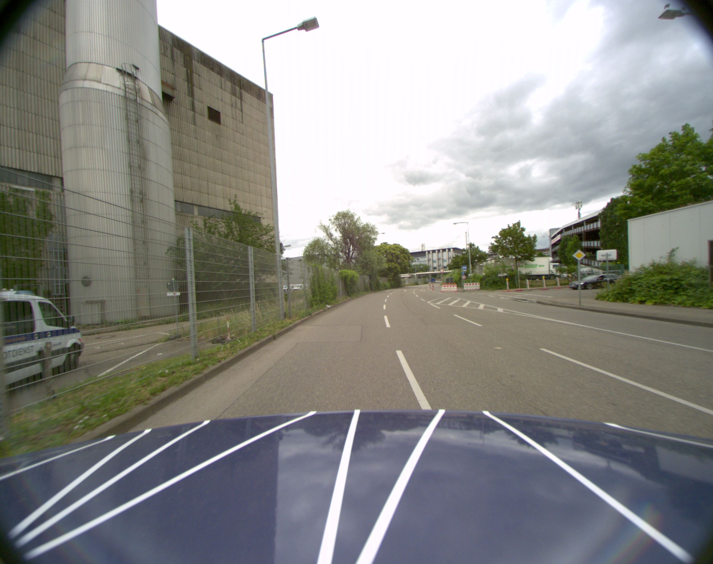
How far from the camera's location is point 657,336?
696cm

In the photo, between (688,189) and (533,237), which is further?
(533,237)

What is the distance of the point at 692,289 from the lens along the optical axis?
1104 centimetres

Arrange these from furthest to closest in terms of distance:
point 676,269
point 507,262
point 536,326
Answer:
point 507,262 → point 676,269 → point 536,326

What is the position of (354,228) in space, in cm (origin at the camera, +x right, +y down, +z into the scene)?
(-55, -985, 4383)

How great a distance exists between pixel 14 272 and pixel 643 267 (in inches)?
1594

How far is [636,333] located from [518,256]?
31203mm

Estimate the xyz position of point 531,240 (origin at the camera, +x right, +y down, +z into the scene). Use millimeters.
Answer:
(22739, -5757, 32870)

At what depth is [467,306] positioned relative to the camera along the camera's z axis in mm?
15308

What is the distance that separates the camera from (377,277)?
1731 inches

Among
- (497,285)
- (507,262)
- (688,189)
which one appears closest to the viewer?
(688,189)

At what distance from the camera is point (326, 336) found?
7.98 metres

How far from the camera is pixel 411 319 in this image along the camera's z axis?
10589mm

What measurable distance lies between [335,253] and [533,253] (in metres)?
28.9

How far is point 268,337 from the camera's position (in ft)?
23.5

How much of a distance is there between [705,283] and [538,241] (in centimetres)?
2523

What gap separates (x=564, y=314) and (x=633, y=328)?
3.29 m

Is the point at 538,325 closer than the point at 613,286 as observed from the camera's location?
Yes

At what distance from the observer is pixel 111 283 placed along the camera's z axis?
16.7 meters

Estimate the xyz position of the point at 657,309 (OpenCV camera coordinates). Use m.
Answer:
(12.93, 1.04, 10.81)

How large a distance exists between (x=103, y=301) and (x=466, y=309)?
23.0m

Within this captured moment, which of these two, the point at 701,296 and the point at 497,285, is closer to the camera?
the point at 701,296

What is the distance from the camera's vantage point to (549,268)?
1418 inches
